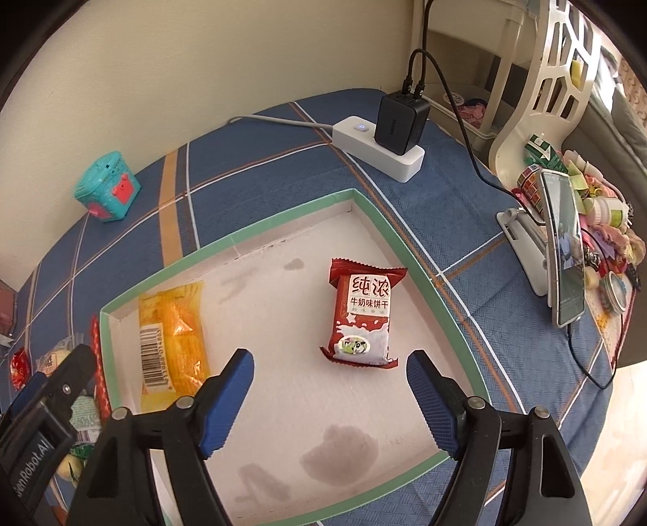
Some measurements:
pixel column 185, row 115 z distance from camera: 11.3 inches.
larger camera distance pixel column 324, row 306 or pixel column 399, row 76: Pixel column 399, row 76.
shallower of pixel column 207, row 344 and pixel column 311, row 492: Pixel column 311, row 492.
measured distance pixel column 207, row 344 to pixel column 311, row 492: 5.8 inches.
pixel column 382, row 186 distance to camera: 10.2 inches.
